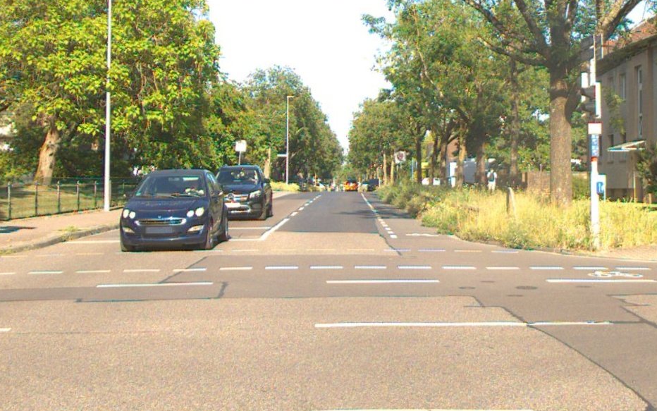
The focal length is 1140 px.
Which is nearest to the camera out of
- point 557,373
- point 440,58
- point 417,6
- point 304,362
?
point 557,373

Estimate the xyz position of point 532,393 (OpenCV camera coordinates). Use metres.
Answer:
(1.39, 1.21, 7.75)

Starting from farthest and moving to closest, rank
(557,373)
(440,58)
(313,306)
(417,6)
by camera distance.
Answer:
(417,6), (440,58), (313,306), (557,373)

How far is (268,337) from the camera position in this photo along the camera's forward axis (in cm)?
1034

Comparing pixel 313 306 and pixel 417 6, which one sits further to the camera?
pixel 417 6

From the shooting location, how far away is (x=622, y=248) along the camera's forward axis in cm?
2100

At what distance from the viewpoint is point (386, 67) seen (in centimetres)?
6222

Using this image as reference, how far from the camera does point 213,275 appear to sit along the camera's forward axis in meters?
16.2

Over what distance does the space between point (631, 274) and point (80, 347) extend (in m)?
9.00

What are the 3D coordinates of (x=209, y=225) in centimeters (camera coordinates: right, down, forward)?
(-221, 36, 2122)

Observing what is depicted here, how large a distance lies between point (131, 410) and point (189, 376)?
875 millimetres

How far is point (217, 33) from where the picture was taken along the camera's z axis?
45230 mm

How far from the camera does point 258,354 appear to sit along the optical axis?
9.43m

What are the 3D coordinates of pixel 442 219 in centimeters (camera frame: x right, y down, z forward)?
(273, 32, 2732)

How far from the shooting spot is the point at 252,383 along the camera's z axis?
812 centimetres

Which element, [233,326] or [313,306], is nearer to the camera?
[233,326]

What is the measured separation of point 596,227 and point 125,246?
9093 mm

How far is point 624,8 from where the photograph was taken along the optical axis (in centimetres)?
2659

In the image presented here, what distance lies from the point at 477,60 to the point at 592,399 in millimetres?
37680

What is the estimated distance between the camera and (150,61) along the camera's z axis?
43665 millimetres

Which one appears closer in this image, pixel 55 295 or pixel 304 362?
pixel 304 362

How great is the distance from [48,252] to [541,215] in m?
9.52

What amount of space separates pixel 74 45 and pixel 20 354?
124 ft
